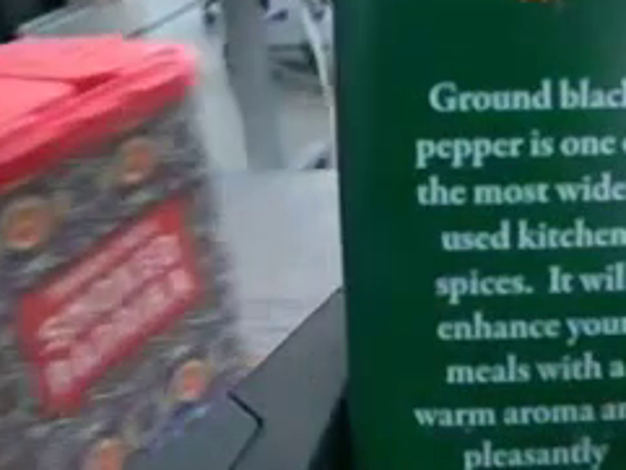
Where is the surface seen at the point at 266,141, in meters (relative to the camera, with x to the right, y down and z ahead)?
(-0.119, -0.256, 2.299)

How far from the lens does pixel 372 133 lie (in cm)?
6.5

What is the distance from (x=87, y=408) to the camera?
0.474 ft

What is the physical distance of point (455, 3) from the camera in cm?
6.2

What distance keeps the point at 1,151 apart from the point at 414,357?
0.254 ft

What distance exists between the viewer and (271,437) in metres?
0.069

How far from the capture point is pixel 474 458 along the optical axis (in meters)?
0.068

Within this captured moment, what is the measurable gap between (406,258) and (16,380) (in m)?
0.086

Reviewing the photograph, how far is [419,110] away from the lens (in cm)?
6.4

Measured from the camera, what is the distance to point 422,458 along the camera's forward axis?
0.225 ft

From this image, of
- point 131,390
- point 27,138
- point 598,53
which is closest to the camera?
point 598,53

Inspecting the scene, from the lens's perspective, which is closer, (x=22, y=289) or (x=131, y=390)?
(x=22, y=289)

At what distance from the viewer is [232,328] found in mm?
173

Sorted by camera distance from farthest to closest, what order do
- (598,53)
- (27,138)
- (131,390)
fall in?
(131,390), (27,138), (598,53)

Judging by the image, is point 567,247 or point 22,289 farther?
point 22,289

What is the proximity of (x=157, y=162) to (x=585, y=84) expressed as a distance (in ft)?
0.316

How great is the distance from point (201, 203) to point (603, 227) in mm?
102

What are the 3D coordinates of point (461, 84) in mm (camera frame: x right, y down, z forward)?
(11, -11, 63)

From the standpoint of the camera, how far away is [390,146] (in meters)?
0.065

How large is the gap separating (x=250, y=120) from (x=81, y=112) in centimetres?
215.5

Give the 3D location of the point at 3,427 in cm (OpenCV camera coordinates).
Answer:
(-4.6, 2.9, 13.4)
